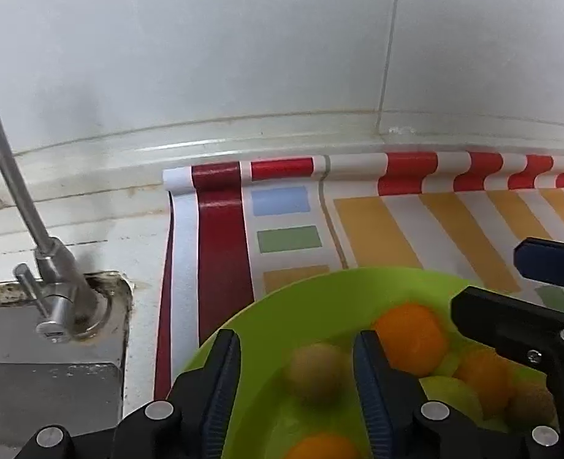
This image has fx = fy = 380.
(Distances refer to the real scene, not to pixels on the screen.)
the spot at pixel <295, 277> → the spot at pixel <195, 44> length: 15.7 cm
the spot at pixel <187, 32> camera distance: 20.4 cm
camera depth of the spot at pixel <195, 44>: 21.0 cm
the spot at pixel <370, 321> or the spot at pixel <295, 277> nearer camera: The spot at pixel <370, 321>
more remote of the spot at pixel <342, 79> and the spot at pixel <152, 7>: The spot at pixel <342, 79>
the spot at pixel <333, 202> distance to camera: 27.7 cm
